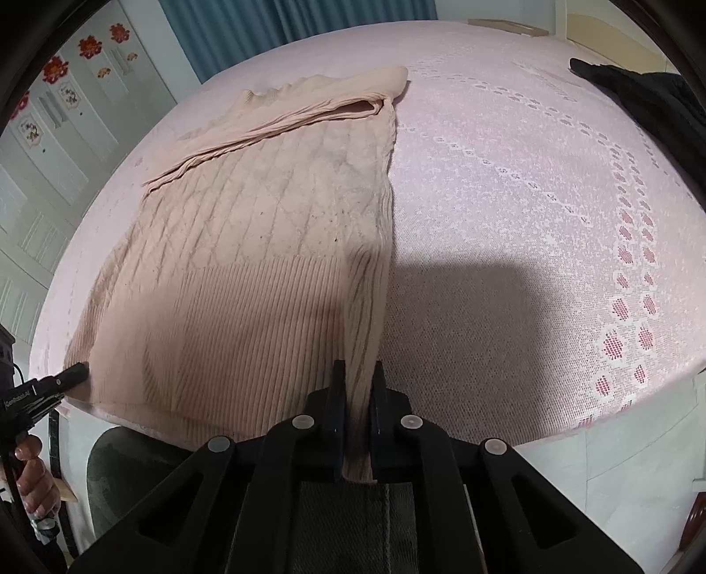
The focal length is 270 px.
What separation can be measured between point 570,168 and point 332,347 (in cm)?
21.9

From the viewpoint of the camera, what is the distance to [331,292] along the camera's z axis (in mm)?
125

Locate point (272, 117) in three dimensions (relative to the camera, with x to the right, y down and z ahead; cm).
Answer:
(-8.9, -18.9, 22.6)

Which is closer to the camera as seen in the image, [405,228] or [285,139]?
[405,228]

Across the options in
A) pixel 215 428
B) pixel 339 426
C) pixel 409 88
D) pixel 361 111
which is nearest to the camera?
pixel 339 426

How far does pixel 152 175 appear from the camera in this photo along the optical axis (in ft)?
0.895

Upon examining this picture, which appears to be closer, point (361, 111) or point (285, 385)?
point (285, 385)

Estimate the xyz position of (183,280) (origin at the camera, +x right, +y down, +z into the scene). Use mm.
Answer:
(-121, -14, 160)

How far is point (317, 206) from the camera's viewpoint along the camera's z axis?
0.158m

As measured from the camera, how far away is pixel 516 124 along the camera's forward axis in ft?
0.607

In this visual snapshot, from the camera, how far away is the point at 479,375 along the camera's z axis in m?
0.103

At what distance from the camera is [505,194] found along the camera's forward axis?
14.5cm

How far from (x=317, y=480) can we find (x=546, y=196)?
7.64 inches

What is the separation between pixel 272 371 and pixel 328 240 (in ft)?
0.236

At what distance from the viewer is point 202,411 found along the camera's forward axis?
0.373 ft

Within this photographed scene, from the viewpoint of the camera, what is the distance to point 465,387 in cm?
10.2

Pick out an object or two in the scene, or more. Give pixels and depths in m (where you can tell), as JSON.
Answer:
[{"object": "bed", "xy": [507, 186], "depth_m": 0.149}, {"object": "beige cable-knit sweater", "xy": [264, 230]}]

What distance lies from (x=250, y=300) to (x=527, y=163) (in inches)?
8.27
